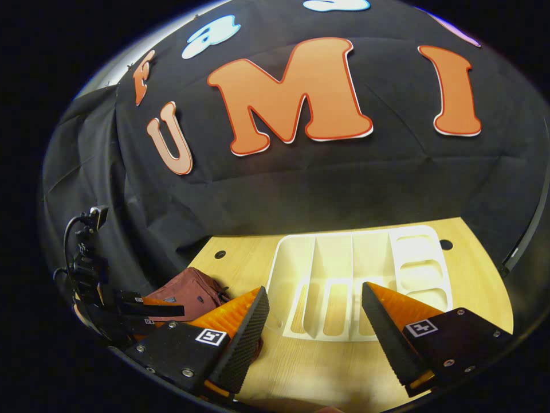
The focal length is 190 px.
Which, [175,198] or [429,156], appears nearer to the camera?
[429,156]

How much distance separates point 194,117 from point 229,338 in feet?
1.760

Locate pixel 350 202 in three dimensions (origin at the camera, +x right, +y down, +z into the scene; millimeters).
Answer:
(193, -12, 445)

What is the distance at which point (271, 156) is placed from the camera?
428mm

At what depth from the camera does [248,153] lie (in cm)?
44.1

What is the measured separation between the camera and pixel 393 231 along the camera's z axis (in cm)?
29.2

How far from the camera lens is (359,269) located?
1.205 ft

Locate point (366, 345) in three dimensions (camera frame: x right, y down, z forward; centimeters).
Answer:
(16.8, 31.8, 23.1)

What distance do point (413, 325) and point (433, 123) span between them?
408 mm

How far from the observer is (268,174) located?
1.545ft

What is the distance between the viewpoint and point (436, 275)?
19.4cm

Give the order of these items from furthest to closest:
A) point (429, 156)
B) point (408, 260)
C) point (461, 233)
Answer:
point (461, 233) > point (429, 156) > point (408, 260)

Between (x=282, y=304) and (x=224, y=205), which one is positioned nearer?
(x=282, y=304)

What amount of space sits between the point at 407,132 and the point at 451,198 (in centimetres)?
25.7

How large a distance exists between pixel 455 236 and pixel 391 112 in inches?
18.30

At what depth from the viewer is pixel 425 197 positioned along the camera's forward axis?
35.2 cm

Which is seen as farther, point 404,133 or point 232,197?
point 232,197

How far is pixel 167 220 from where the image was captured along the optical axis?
0.746m

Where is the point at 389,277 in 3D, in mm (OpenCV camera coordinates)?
(262, 192, 340)

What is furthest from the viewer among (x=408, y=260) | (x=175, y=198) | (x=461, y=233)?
(x=175, y=198)

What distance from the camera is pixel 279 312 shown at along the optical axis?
0.339 metres

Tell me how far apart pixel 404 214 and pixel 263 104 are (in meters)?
0.474

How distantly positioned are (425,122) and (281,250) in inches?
17.54
